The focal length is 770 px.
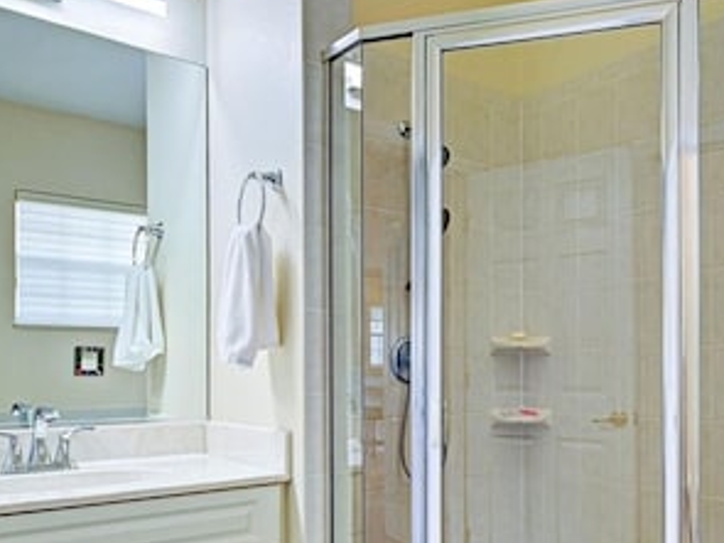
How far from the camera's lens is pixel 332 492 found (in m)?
2.04

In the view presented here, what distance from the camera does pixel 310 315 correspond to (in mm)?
2046

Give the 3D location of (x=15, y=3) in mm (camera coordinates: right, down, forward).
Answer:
(-909, -719, 2423)

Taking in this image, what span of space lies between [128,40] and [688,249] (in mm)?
1781

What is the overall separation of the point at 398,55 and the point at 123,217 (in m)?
1.02

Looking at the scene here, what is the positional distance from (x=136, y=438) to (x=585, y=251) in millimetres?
1420

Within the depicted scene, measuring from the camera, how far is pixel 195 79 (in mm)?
2611

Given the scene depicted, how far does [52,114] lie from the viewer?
8.06 feet

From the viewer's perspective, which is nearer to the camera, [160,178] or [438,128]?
[438,128]

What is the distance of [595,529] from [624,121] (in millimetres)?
1119

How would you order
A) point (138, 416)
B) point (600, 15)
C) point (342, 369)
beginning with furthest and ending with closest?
point (138, 416) → point (342, 369) → point (600, 15)

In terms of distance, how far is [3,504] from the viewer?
1707mm

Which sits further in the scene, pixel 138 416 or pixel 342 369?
pixel 138 416

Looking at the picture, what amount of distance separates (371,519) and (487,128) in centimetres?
109

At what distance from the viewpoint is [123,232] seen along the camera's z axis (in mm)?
2518

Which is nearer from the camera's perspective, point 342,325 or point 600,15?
point 600,15

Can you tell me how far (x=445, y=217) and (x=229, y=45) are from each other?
936mm

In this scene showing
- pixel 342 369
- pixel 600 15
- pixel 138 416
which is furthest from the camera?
pixel 138 416

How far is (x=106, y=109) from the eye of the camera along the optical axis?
8.27 ft

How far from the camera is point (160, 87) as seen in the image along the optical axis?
2578mm

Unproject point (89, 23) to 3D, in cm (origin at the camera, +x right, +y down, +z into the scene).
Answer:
(-75, -71, 252)

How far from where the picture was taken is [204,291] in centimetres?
254

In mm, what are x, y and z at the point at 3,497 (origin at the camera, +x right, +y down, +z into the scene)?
(-739, 487, 1803)
